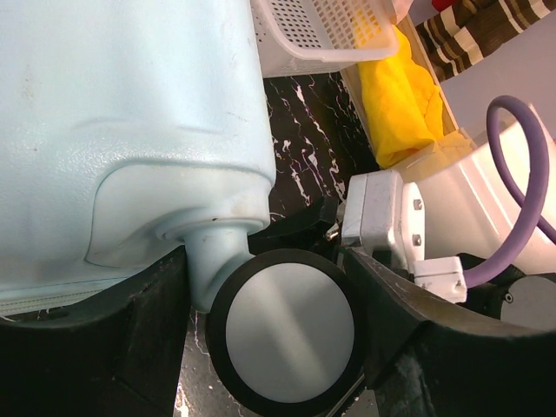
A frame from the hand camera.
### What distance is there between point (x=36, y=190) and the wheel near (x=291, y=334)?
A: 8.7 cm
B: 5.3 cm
A

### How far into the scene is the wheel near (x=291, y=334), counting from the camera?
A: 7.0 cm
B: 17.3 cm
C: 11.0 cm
C

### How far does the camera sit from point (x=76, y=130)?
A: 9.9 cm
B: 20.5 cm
A

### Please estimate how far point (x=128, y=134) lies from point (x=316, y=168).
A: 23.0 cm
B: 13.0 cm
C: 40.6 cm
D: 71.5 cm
C

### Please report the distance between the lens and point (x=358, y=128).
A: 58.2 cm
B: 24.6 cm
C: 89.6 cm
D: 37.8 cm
A

